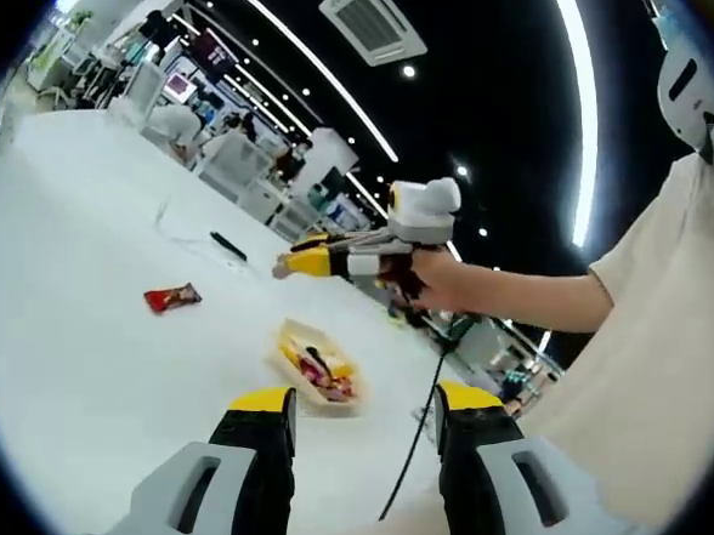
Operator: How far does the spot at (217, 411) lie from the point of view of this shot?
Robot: 8.5 inches.
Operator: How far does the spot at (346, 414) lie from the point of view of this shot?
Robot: 15.7 inches.
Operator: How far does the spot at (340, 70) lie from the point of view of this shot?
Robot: 124.2 inches.
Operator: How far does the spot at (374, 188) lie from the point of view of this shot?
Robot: 205.6 inches.
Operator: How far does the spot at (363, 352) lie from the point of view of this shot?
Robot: 28.9 inches.
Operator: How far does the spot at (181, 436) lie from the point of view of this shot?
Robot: 6.1 inches.
